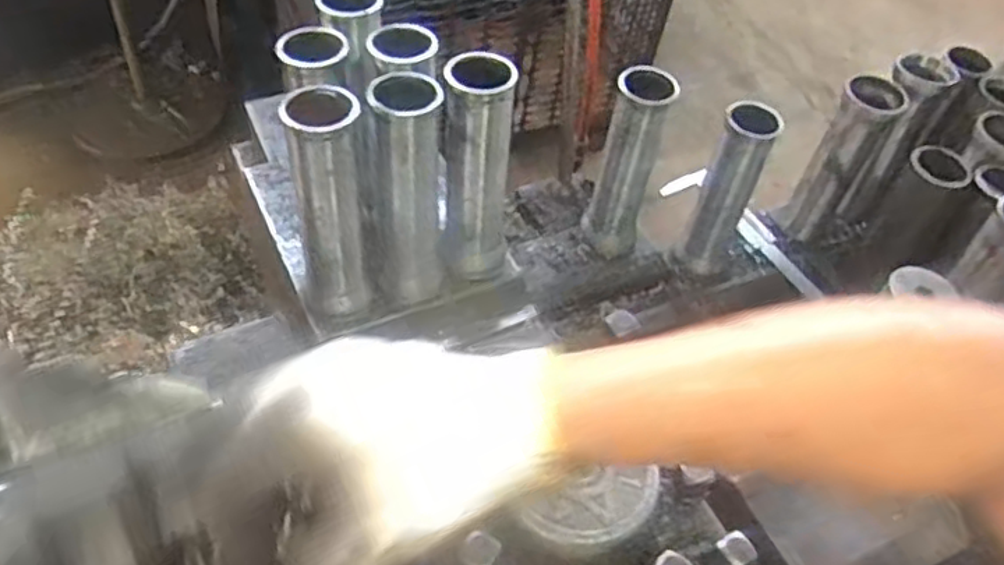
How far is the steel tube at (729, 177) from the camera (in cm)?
80.2
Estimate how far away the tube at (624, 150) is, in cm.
75.9
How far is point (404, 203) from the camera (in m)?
0.60
